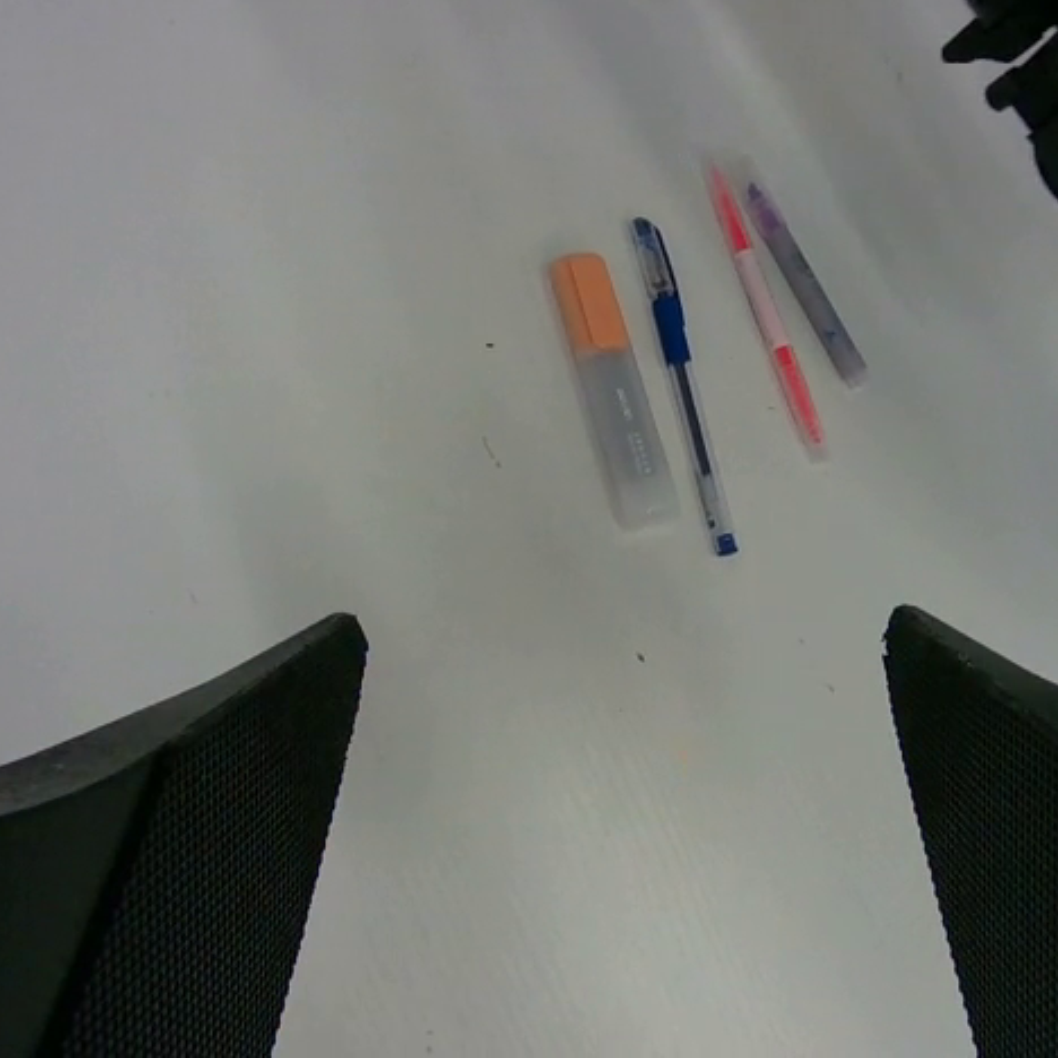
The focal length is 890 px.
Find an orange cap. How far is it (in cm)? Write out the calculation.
Location: (582, 283)
Opposite edges: (572, 253), (602, 351)
Size in pixels = √((602 - 572)² + (351 - 253)²) = 102 px
Physical size ≈ 4.3 cm
Depth = focal length × physical size / size in pixels = 890 × 4.3 / 102 = 37.5 cm
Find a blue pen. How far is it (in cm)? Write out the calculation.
Location: (668, 310)
Opposite edges: (645, 219), (724, 554)
Size in pixels = √((724 - 645)² + (554 - 219)²) = 344 px
Physical size ≈ 15.1 cm
Depth = focal length × physical size / size in pixels = 890 × 15.1 / 344 = 39.1 cm
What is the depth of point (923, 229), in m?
0.45
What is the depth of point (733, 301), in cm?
39.8
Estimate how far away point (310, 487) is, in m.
0.32
